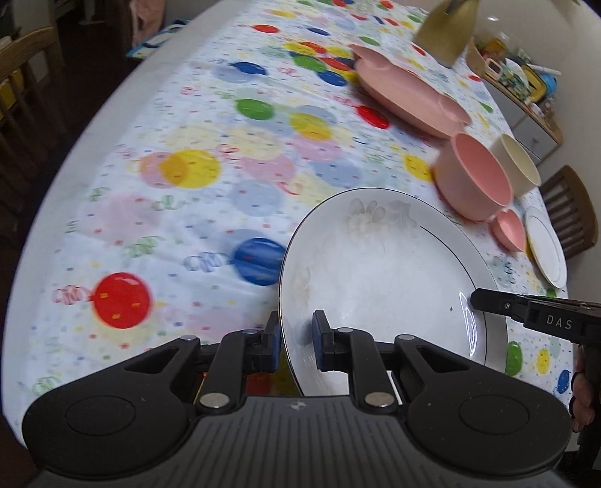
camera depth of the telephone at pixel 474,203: not in this picture
depth reading for the table at pixel 67,158: 19.8 cm
pixel of the balloon-print cloth: 210,210
